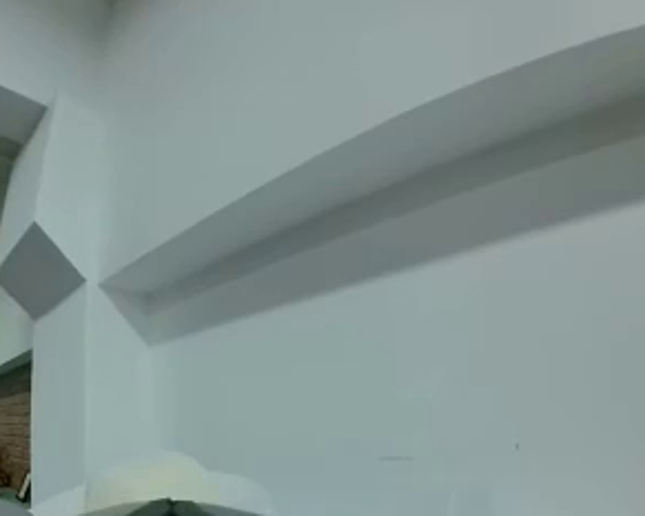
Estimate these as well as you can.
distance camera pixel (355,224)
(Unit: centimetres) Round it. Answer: 65cm
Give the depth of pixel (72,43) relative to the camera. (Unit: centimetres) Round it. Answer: 107cm
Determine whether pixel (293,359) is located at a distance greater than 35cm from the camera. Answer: Yes
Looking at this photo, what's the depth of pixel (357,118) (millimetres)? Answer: 511mm
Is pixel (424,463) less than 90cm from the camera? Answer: Yes
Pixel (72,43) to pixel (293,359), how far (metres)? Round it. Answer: 1.51m
